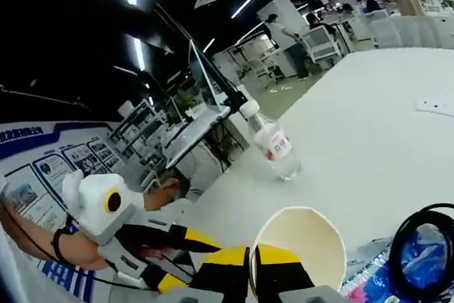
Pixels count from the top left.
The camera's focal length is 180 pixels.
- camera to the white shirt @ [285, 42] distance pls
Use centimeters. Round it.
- 291 cm.
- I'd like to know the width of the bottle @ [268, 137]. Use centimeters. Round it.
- 5 cm.
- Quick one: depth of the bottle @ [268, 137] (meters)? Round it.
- 0.30 m.
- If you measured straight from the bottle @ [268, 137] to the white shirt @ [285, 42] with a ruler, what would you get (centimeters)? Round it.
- 371 cm.
